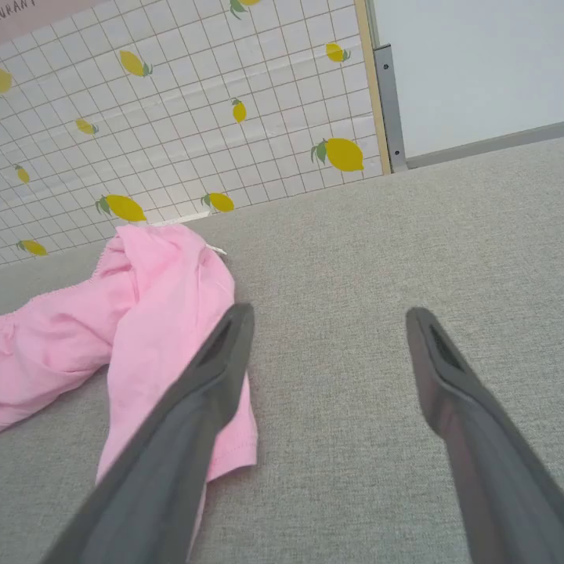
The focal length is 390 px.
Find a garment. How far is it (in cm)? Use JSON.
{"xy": [132, 319], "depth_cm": 24.3}
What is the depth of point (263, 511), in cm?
18.4
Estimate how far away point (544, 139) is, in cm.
101.7
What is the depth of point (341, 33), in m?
0.74
